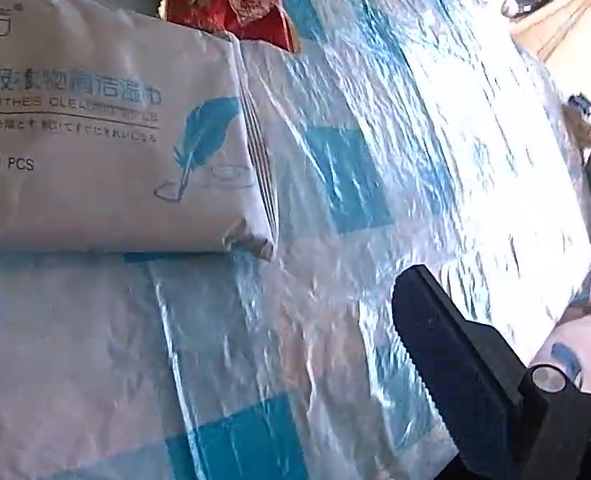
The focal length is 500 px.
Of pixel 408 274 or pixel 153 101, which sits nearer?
pixel 408 274

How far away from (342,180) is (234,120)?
0.09m

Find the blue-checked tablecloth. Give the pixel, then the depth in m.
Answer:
(119, 378), 0.127 m

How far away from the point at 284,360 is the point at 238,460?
0.133ft

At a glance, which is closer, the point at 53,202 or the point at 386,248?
the point at 53,202

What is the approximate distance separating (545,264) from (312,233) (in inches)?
15.69

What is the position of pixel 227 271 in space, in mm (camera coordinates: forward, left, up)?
(167, 22, -11)

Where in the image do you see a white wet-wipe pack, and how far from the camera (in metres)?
[62, 118], 0.114 metres

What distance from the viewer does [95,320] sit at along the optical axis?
0.415 ft

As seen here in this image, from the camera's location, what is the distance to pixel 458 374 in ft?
0.30

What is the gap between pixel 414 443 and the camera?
8.74 inches

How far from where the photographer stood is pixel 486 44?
2.064 ft

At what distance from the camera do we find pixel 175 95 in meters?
0.14

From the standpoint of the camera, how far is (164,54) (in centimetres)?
14.0

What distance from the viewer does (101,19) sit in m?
0.13

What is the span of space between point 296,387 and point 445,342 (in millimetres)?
91

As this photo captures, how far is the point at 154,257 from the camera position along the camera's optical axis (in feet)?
0.48

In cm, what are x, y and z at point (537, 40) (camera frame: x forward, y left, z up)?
(301.7, -177.7, 126.9)

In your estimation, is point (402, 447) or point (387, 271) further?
point (387, 271)
